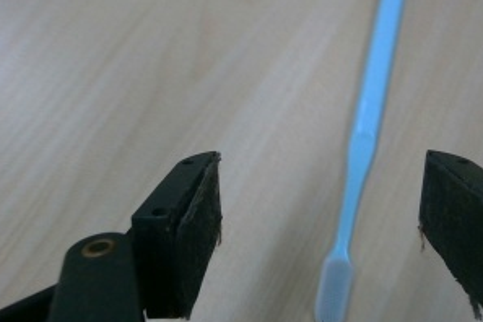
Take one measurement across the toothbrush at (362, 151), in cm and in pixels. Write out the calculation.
Real span ≈ 1.2 cm
Edges: (348, 149), (374, 154)
Span in the image = √((374 − 348)² + (154 − 149)²) = 26 px
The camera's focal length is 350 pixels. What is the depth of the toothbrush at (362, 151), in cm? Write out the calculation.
Depth = focal length × real span ÷ span in the image = 350 × 1.2 ÷ 26 = 16.2 cm
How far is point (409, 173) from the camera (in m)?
0.17
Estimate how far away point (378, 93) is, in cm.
17.6
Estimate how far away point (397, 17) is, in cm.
18.9
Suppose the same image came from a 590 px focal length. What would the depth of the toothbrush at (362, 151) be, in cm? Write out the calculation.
Depth = focal length × real span ÷ span in the image = 590 × 1.2 ÷ 26 = 27.2 cm
